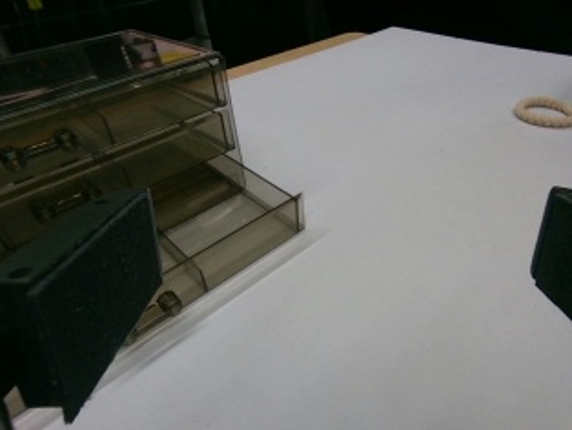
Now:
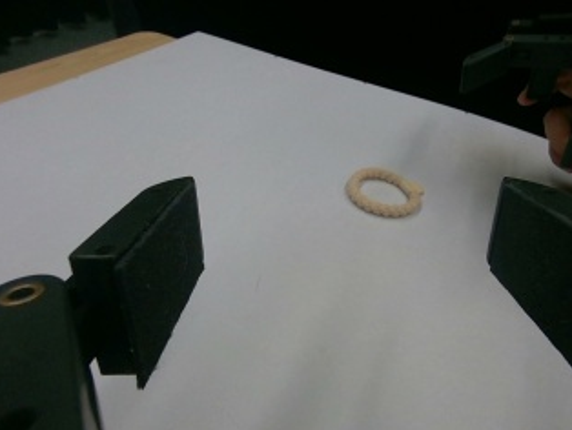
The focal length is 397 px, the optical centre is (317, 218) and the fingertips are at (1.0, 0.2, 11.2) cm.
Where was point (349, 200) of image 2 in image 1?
[515, 116]
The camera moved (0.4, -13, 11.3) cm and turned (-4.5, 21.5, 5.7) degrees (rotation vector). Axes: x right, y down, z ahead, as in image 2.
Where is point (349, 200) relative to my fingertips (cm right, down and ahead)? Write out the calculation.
Match in image 1: (515, 116)
Lens distortion: small
Without the rotation = (515, 116) rotated by (4.5, -21.5, -5.7) degrees = (343, 83)
Shift in y = 83 - 200 = -117 px
Pixels from centre = 83 - 218 = -135 px
Depth = (focal length · move down - pixels from centre · move ahead) / shift = (397 · (-13) - (-135) · 11.3) / (-117) = (-5161 - (-1525.5)) / (-117) = -3635.5 / (-117) = 31.1 cm
Right of the camera = (x - centre x) · depth / focal length = (349 - 317) · 31.1 / 397 = 2.5 cm
Down from the camera = (y - centre y) · depth / focal length = (200 - 218) · 31.1 / 397 = -1.4 cm
From the fingertips = (right, down, depth) - fingertips = (2.5, -1.4, 31.1) - (1.0, 0.2, 11.2) = (1.5, -1.6, 19.9) cm
Between the fingers? no
